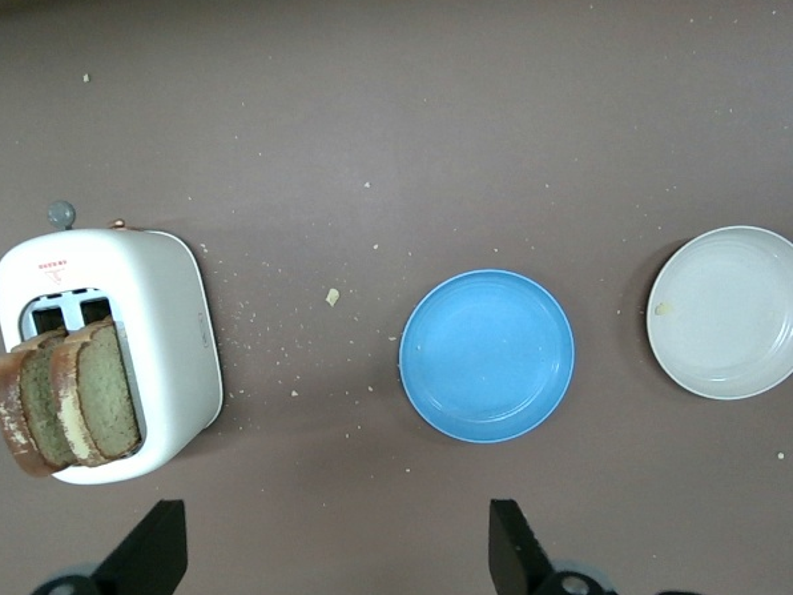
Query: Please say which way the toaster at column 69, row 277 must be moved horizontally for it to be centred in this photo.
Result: Right.
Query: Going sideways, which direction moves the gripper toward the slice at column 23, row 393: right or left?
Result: Left.
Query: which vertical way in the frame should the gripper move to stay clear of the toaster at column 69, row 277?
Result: Down.
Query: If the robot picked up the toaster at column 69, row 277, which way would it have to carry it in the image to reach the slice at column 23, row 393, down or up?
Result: Down.
